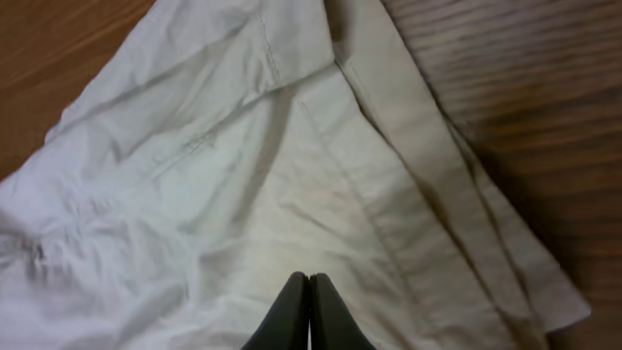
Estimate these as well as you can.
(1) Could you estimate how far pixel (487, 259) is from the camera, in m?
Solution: 0.147 m
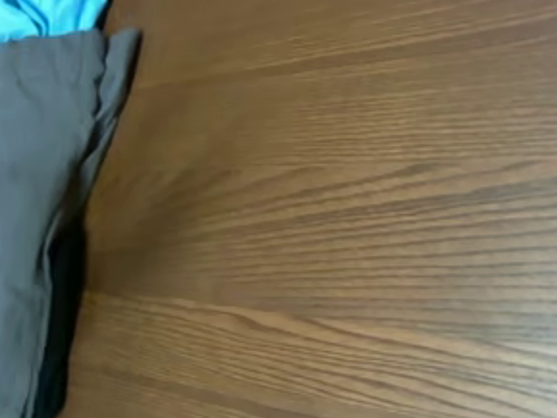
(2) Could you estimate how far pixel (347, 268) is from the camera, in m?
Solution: 0.471 m
